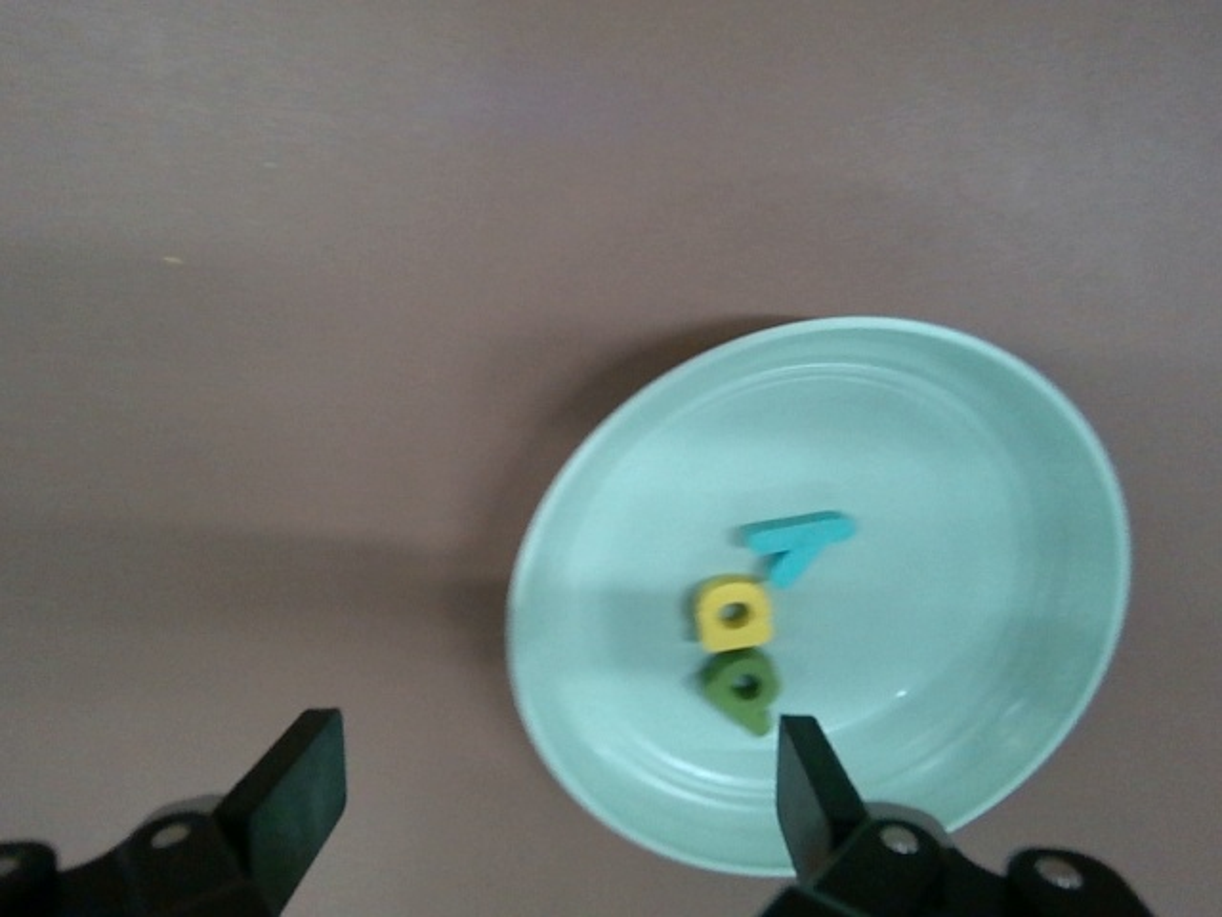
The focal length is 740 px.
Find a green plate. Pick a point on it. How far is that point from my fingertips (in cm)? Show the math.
Where the fingertips would meet: at (567, 730), depth: about 16.4 cm
Green plate: at (944, 639), depth: about 26.3 cm
Forward = object depth - fingertip depth = 26.3 - 16.4 = 9.9 cm
Right of the fingertips: about 12.8 cm
Down from the fingertips: about 0.4 cm
Total distance = sqrt(forward^2 + right^2 + down^2) = sqrt(9.9^2 + 12.8^2 + 0.4^2) = 16.2 cm
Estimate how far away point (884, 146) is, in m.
0.21
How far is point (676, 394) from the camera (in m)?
0.21
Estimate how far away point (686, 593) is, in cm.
24.9
